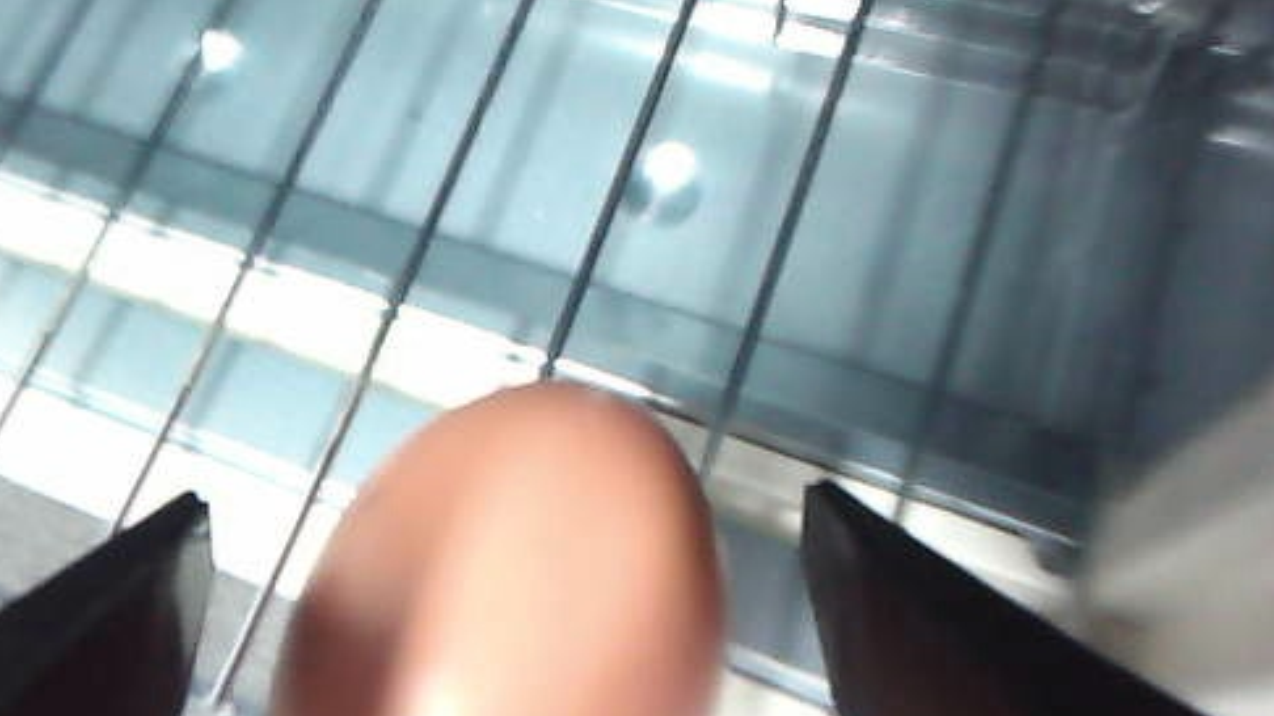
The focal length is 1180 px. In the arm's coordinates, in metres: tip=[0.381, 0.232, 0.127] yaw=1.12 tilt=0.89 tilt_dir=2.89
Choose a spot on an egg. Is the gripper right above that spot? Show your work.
Egg: pixel (509, 641)
Spot straight below the gripper: (515, 524)
Offset right in the image ≈ 0.002 m
Offset up in the image ≈ -0.013 m
Image right, in the arm's axes = (cos(yaw), sin(yaw)) = (cos(1.12), sin(1.12)) = (0.436, 0.900)
Image up, in the arm's axes = (-sin(yaw), cos(yaw)) = (-0.900, 0.436)
Move = offset right · image right + offset up · image up = 0.002 · (0.436, 0.900) + (-0.013) · (-0.900, 0.436) = (0.013, -0.004) m
Target = tip + move = (0.381, 0.232) + (0.013, -0.004) = (0.394, 0.228) m
Length of the move = √(0.013² + (-0.004)²) = 0.014 m
Lined up (within 0.02 m)? 0.014 < 0.02, so yes
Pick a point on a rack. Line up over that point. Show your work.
Rack: pixel (436, 140)
Spot straight below the gripper: (515, 524)
Offset right in the image ≈ -0.032 m
Offset up in the image ≈ 0.098 m
Image right, in the arm's axes = (cos(yaw), sin(yaw)) = (cos(1.12), sin(1.12)) = (0.436, 0.900)
Image up, in the arm's axes = (-sin(yaw), cos(yaw)) = (-0.900, 0.436)
Move = offset right · image right + offset up · image up = -0.032 · (0.436, 0.900) + 0.098 · (-0.900, 0.436) = (-0.102, 0.014) m
Target = tip + move = (0.381, 0.232) + (-0.102, 0.014) = (0.279, 0.246) m
Length of the move = √((-0.102)² + 0.014²) = 0.103 m
Already lined up (within 0.02 m)? 0.103 ≥ 0.02, so no
